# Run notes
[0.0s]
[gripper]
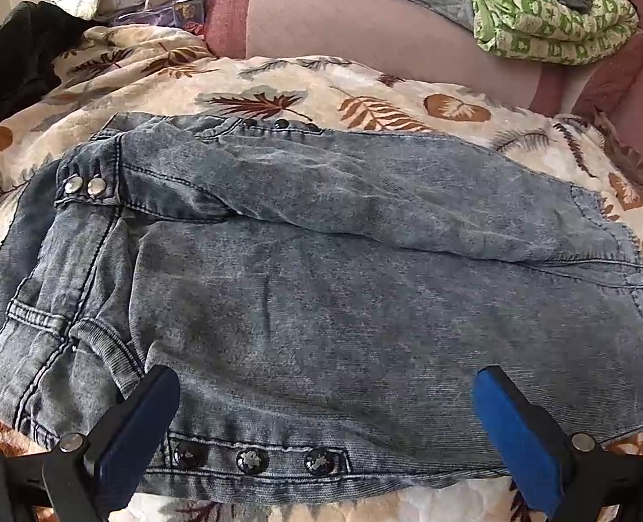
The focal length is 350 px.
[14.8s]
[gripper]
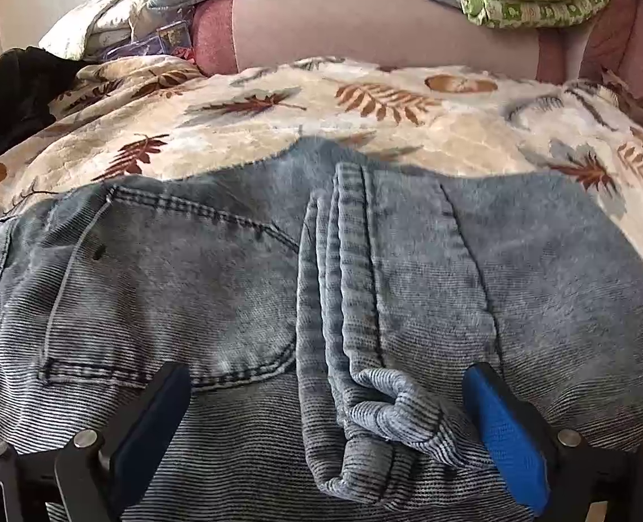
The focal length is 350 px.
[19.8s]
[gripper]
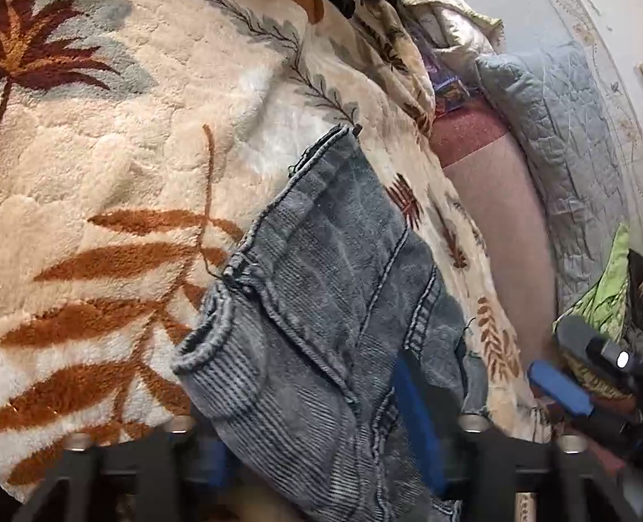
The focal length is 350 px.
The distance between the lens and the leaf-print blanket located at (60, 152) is 9 cm.
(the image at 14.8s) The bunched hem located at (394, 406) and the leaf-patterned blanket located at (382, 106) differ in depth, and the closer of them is the bunched hem.
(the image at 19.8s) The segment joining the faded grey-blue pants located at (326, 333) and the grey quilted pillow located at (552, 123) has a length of 70 cm.
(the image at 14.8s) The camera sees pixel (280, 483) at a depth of 9 cm.
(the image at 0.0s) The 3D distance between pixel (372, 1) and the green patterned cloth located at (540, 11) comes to 31 cm.
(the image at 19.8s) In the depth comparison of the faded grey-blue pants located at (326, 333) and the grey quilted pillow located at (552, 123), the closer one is the faded grey-blue pants.
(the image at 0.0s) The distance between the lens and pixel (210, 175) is 22 cm.
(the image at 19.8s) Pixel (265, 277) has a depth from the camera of 11 cm.
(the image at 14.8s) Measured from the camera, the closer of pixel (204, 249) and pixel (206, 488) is pixel (206, 488).
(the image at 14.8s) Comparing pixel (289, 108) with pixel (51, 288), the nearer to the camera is pixel (51, 288).
